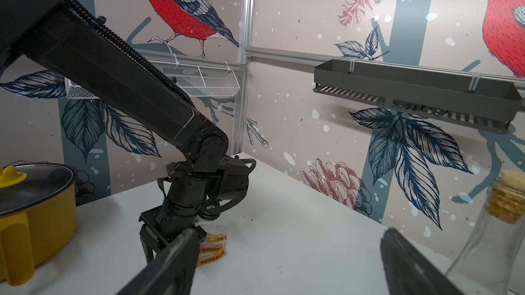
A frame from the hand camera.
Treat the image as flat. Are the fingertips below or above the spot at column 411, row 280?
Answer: above
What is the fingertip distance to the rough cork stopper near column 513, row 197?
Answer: 18.6 centimeters
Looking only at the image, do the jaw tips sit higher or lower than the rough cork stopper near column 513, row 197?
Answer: lower
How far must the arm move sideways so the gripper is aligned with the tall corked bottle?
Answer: right by 16.1 centimeters
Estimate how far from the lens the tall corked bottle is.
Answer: 17.8 centimeters
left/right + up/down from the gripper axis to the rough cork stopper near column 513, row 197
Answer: right by 17.3 centimeters, down by 3.6 centimeters
